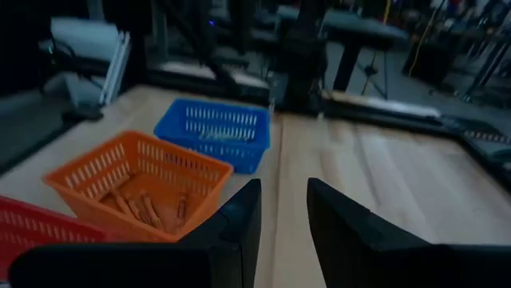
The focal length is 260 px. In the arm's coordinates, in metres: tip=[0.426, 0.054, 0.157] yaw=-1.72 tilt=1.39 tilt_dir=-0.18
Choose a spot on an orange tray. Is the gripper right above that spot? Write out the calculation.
Orange tray: at (176, 174)
Where the gripper would land: below the picture
Gap right in the picture ≈ -0.091 m
Gap up in the picture ≈ 0.171 m
Picture right, in the arm's axes = (cos(yaw), sin(yaw)) = (cos(-1.72), sin(-1.72)) = (-0.149, -0.989)
Picture up, in the arm's axes = (-sin(yaw), cos(yaw)) = (0.989, -0.149)
Move = gap right * picture right + gap up * picture up = -0.091 * (-0.149, -0.989) + 0.171 * (0.989, -0.149) = (0.183, 0.065) m
New position = tip + move = (0.426, 0.054) + (0.183, 0.065) = (0.609, 0.119) m
Length of the move = sqrt(0.183^2 + 0.065^2) = 0.194 m
Lined up (within 0.02 m)? 0.194 >= 0.02, so no
